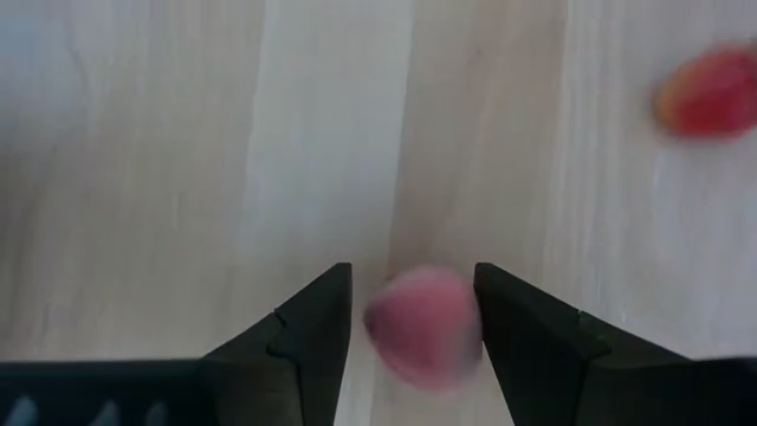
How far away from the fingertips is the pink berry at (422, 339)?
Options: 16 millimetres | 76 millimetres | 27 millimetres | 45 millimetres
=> 16 millimetres
